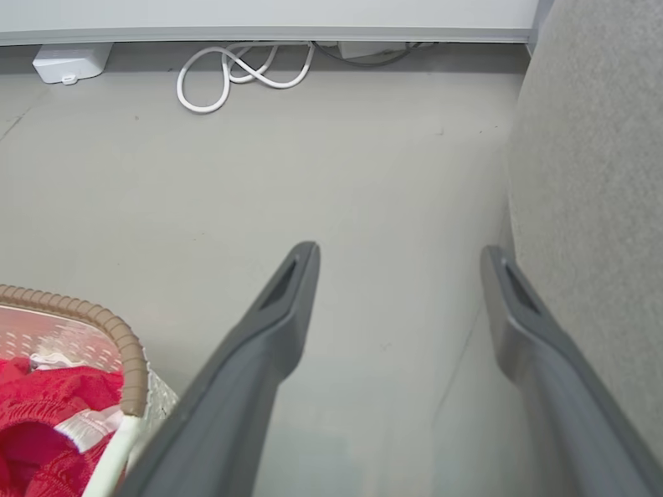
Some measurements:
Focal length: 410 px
**Question:** What's the distance from my viewpoint to the spot at (502, 267)?
**Answer:** It's about 0.091 m away.

**Question:** depth of the spot at (79, 332)
**Answer:** About 0.272 m.

**Question:** Tell me how much more distant the spot at (410, 103) is than the spot at (536, 99).
**Answer:** 0.320 m behind.

**Question:** Estimate, in the real 3D scene, the distance from the spot at (410, 103) to the spot at (356, 111).
**Answer:** It comes to 0.078 m.

**Question:** What's the distance to the spot at (356, 111) from the camera position?
**Answer:** Its depth is about 0.566 m.

**Question:** closer to camera: the spot at (406, 397) or the spot at (220, 64)?
**Answer:** The spot at (406, 397) is in front.

**Question:** Estimate the real-world distance between the spot at (220, 64) and the spot at (406, 397).
**Answer:** Estimated: 0.573 m.

